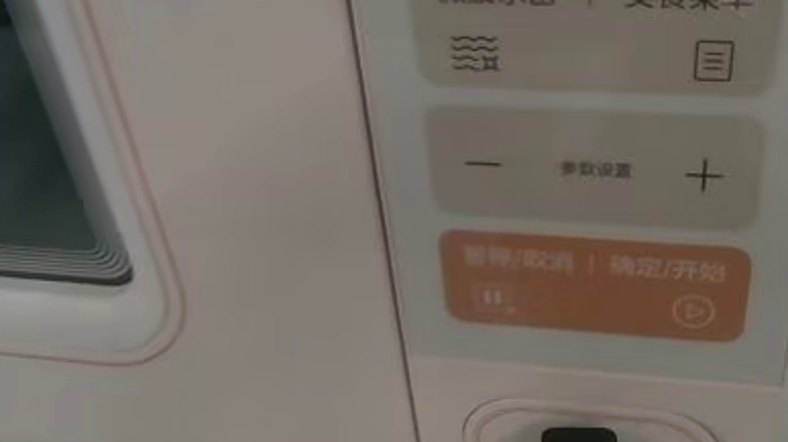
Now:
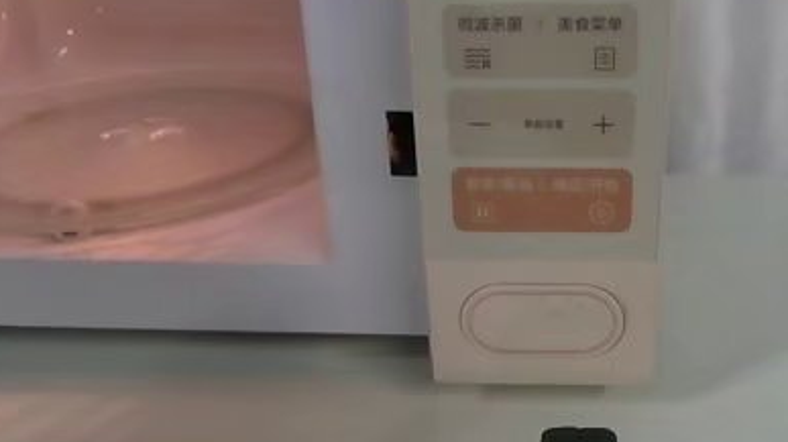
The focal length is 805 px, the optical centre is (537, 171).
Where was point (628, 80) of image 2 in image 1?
[755, 99]
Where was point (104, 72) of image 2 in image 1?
out of view
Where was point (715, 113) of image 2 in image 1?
out of view
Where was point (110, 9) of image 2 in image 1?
out of view
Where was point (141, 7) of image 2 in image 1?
out of view
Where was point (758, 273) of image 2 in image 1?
out of view
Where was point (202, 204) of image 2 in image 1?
hidden
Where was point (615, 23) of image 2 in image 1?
out of view
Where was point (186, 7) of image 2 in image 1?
out of view
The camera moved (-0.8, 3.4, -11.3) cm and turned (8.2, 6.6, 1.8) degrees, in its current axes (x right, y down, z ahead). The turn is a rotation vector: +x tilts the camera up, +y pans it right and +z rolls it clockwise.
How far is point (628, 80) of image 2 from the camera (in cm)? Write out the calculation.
Same point in image 1: (755, 99)
Lens distortion: small
Without the rotation = (755, 99) rotated by (-8.2, -6.6, -1.8) degrees = (657, 210)
Parallax in y = 210 - 80 = 130 px
Pixels from centre = 210 - 171 = 39 px
Depth = (focal length × move down - pixels from centre × move ahead) / parallax = (805 × 3.4 - 39 × (-11.3)) / 130 = (2737 - (-440.7)) / 130 = 3177.7 / 130 = 24.4 cm
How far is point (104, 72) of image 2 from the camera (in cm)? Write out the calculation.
Same point in image 1: out of view, so can't triangulate
Depth ≈ 54.4 cm
